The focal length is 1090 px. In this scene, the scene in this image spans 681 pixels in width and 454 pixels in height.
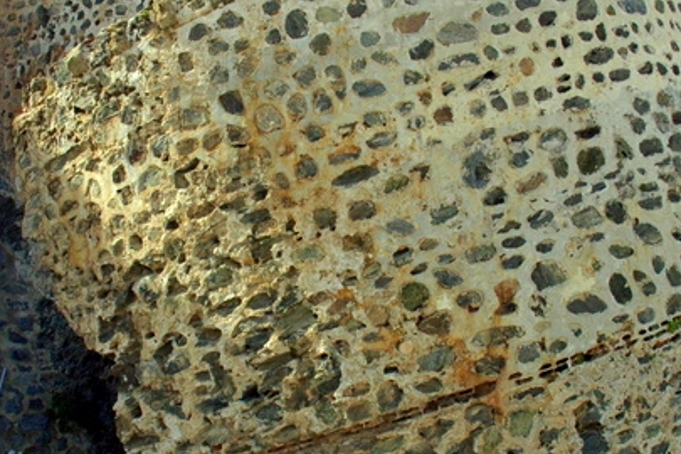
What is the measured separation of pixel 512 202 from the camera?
5.35 m

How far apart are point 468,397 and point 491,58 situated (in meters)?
1.69

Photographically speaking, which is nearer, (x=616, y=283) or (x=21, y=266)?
(x=616, y=283)

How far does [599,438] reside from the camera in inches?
205

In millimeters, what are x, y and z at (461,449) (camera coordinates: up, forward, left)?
(-1066, 5184, -579)

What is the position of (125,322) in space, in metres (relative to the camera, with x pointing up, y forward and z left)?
(-0.51, 5.84, 1.15)

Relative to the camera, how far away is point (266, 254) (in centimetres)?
540

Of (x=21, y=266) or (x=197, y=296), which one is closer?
(x=197, y=296)

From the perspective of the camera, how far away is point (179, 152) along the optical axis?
18.2 ft

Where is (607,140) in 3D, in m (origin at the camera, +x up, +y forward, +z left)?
(0.44, 5.52, -1.36)

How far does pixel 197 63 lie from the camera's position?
551 centimetres

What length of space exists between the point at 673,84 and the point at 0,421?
17.0 ft

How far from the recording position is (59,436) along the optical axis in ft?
26.0

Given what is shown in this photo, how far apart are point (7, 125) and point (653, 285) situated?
6.51 metres

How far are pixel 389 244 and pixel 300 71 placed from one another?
0.98 metres

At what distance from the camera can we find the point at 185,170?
18.2ft

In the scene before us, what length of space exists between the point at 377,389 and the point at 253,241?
0.96m

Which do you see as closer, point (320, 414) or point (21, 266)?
point (320, 414)

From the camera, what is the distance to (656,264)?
5436mm

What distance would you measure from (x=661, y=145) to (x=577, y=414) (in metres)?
1.51

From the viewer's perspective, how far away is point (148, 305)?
18.6 feet
